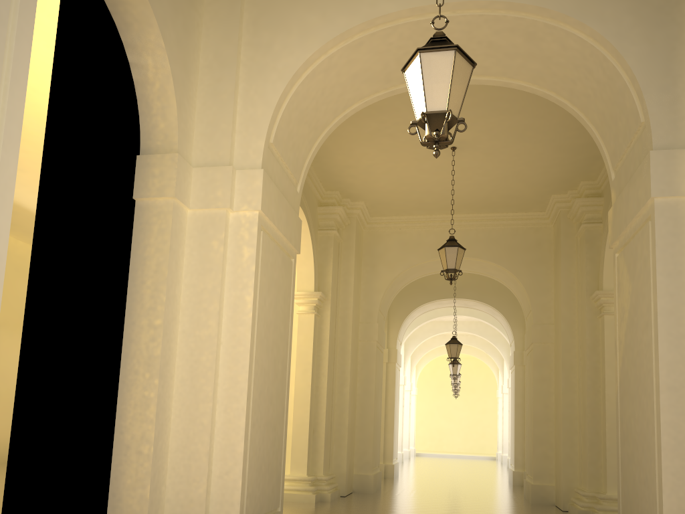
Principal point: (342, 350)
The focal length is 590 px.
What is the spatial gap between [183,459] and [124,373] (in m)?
0.96

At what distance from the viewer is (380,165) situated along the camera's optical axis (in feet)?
37.6

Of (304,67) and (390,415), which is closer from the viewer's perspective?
(304,67)

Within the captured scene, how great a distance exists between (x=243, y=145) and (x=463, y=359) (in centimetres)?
3533

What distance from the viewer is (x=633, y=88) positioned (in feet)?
17.8

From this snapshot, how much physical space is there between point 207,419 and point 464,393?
116 feet

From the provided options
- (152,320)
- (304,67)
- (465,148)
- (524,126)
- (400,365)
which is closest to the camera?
(152,320)

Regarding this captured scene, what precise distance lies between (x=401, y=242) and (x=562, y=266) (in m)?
3.80

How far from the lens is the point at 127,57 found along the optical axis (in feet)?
17.8

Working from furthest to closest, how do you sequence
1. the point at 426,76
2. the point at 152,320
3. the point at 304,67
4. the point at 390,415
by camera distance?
the point at 390,415, the point at 304,67, the point at 152,320, the point at 426,76

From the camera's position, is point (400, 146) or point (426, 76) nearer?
point (426, 76)

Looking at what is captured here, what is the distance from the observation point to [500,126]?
9.81m

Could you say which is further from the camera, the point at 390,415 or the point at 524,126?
the point at 390,415

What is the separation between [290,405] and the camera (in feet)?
40.7

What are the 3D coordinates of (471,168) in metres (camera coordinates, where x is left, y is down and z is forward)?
(-2.51, -3.55, 11.41)

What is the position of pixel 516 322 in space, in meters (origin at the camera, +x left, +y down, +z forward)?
(-5.29, -0.86, 17.87)

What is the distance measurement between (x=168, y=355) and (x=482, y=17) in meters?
4.55

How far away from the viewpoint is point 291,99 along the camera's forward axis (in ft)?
20.1

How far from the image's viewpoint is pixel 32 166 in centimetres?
1245

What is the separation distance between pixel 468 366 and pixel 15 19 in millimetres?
38546

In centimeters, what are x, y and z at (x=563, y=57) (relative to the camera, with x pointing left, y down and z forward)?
(-226, -300, 599)

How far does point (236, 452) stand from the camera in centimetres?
549

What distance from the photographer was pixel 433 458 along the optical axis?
104ft
